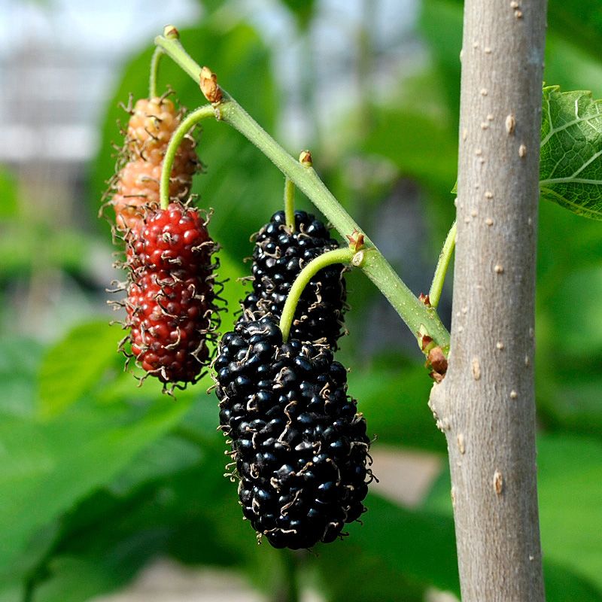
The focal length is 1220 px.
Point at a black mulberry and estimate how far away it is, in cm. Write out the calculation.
Location: (290, 434)
Opposite edges: (256, 321), (324, 540)
Apparent size = √((324 - 256)² + (540 - 321)²) = 229 px
Actual size ≈ 2.9 cm
Distance = focal length · actual size / apparent size = 1220 · 2.9 / 229 = 15.4 cm
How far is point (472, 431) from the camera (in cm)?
14.4
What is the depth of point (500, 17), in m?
0.140
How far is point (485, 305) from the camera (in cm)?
14.2
